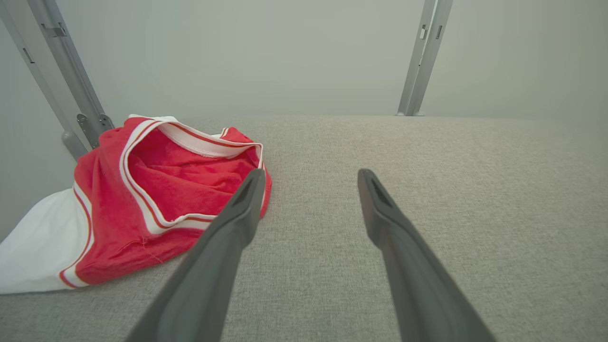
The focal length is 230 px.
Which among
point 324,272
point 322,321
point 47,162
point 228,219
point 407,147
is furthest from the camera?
point 47,162

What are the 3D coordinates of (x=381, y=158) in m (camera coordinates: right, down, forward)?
(0.104, -0.007, 0.311)

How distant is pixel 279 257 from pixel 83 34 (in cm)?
83.5

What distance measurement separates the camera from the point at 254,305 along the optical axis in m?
0.170

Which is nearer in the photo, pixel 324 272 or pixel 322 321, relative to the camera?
pixel 322 321

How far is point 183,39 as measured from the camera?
2.064ft

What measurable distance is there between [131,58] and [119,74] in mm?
71

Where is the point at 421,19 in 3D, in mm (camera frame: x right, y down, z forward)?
(320, -396, 623)

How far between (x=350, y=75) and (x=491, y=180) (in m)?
0.525

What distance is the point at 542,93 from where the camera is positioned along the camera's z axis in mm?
749

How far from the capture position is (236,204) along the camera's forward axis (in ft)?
0.275

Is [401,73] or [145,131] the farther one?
[401,73]

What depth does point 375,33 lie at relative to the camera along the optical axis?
638 mm

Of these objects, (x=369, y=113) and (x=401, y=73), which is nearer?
(x=401, y=73)

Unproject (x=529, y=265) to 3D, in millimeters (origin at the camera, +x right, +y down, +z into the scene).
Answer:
(195, 88, 192)

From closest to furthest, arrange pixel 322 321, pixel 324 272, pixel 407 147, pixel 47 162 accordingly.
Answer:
pixel 322 321, pixel 324 272, pixel 407 147, pixel 47 162

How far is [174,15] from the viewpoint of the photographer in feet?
1.949

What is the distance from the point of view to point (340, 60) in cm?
67.8

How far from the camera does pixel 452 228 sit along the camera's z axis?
8.67 inches

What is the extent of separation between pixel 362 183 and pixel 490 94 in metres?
0.917

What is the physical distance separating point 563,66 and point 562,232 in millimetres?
840

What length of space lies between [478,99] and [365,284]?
85.0 cm

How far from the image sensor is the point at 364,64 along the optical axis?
0.689 m
